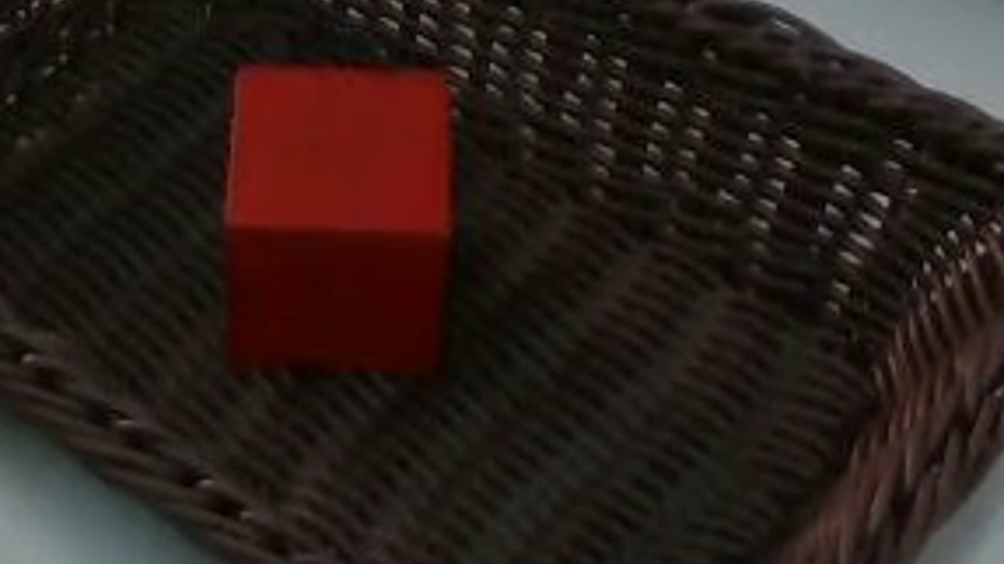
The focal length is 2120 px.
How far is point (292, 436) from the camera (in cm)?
48.8
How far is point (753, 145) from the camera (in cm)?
49.8
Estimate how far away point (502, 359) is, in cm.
50.2
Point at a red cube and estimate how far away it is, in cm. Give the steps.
Position in the image: (337, 204)
Edge pixels: (334, 370), (346, 72)
Size in pixels = sqrt((346 - 334)^2 + (370 - 72)^2) = 298 px
Physical size ≈ 6.9 cm
Distance = focal length * physical size / size in pixels = 2120 * 6.9 / 298 = 49.1 cm
